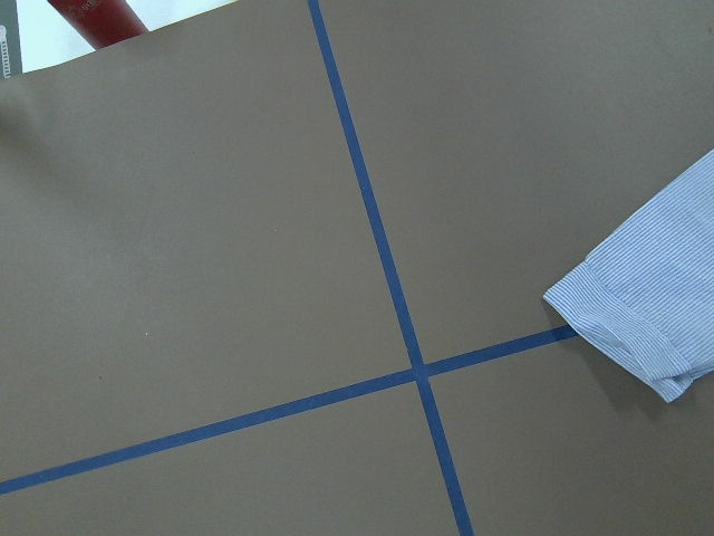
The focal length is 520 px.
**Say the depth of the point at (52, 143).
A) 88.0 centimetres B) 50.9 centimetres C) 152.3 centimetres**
B

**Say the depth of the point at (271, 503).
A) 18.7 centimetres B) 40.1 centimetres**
B

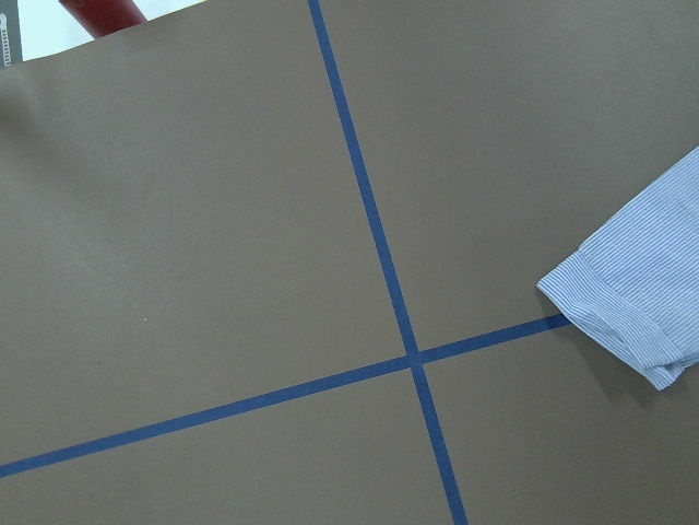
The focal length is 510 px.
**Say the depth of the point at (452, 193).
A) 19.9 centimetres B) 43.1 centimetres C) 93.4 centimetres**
B

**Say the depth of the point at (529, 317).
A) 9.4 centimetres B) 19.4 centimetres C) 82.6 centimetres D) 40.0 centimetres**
D

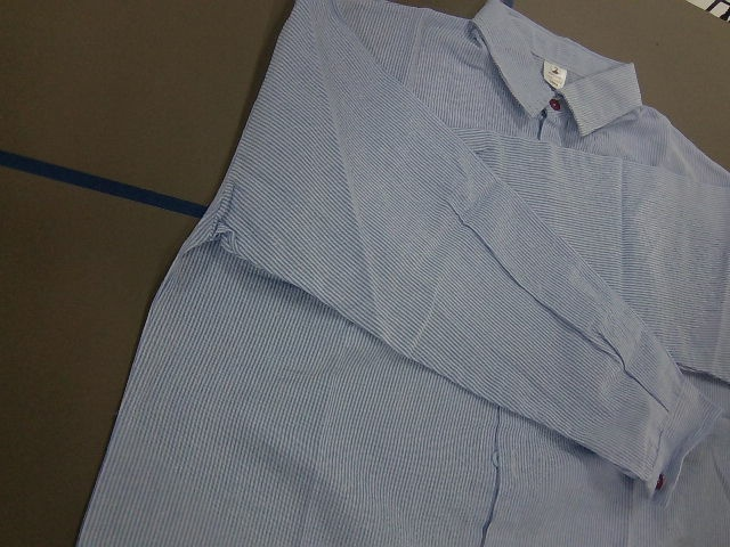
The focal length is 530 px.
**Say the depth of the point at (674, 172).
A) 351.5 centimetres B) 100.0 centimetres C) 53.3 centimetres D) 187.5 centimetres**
C

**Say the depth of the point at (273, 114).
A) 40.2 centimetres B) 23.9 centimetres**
A

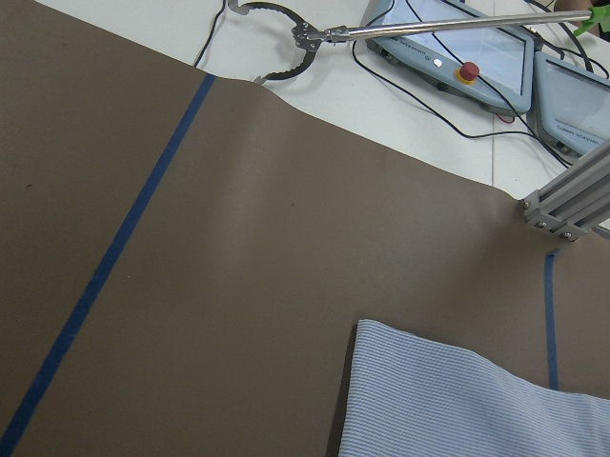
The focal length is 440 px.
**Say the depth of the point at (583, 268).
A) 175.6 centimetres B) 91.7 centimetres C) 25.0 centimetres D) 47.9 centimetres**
D

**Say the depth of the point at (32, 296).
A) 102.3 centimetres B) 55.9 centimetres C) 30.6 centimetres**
C

